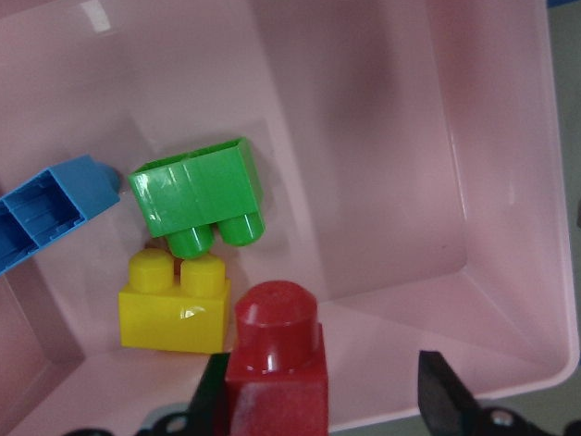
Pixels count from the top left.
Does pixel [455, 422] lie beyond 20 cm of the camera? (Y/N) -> N
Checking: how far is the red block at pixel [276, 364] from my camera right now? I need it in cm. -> About 14.3 cm
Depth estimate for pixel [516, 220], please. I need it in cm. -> About 20.0 cm
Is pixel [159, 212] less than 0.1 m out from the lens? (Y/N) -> N
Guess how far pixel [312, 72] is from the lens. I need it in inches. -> About 9.9 in
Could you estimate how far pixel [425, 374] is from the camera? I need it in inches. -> About 5.7 in
